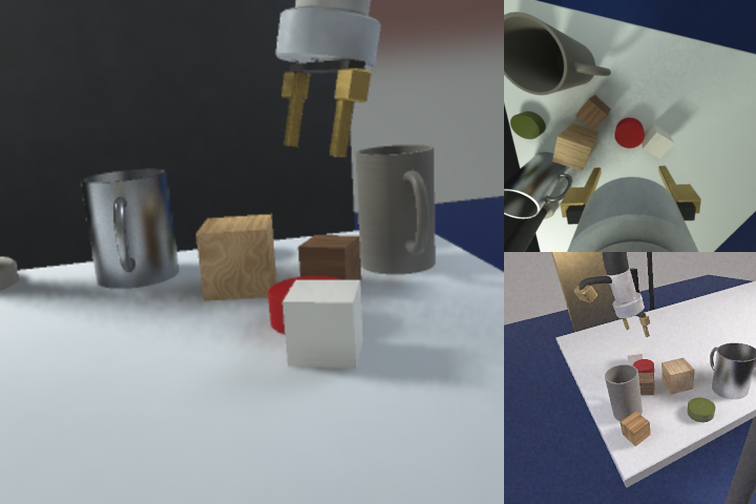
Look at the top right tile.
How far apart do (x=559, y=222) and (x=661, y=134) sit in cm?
49.1

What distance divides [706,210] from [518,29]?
597 millimetres

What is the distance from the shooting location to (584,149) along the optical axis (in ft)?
0.73

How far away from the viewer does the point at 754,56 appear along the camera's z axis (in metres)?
0.21

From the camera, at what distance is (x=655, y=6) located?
0.90 m

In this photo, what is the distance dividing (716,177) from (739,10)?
4.276 ft

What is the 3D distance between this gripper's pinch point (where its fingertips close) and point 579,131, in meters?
0.15

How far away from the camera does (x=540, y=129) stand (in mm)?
254

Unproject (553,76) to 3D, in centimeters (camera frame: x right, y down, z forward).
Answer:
(-12.4, -8.0, 19.4)

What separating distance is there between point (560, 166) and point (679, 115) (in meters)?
0.31

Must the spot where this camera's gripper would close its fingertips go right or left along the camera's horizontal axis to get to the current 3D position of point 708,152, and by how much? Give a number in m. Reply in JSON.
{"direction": "right", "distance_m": 0.196}

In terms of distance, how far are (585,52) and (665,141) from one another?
20.1 cm

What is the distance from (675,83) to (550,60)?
223 millimetres

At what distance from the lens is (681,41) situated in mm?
204

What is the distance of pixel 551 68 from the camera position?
196mm

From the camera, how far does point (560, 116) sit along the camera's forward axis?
26.0cm

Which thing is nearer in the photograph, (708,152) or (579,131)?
(579,131)

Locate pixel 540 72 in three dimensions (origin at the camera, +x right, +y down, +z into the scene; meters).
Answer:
(-0.128, -0.077, 0.172)

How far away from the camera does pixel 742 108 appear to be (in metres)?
0.25

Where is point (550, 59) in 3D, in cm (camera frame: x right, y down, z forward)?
(-13.0, -10.8, 19.4)

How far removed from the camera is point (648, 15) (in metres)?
0.92
